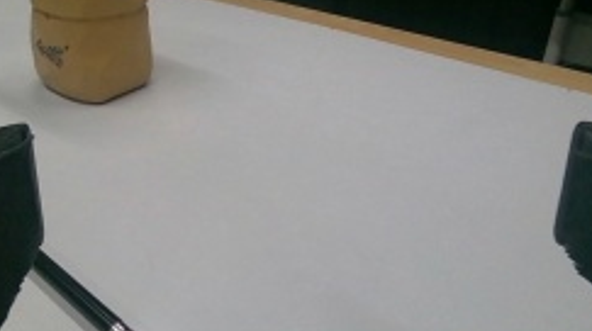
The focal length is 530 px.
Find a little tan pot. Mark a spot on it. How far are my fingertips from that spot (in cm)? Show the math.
Where the fingertips would meet: at (289, 135), depth: about 11.2 cm
Little tan pot: at (88, 27), depth: about 32.7 cm
Ahead = object depth - fingertip depth = 32.7 - 11.2 = 21.5 cm
Right of the fingertips: about -10.7 cm
Down from the fingertips: about -5.4 cm
Distance = sqrt(ahead^2 + right^2 + down^2) = sqrt(21.5^2 + (-10.7)^2 + (-5.4)^2) = 24.6 cm
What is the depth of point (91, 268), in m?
0.217
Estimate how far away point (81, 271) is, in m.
0.216
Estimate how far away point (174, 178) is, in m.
0.276
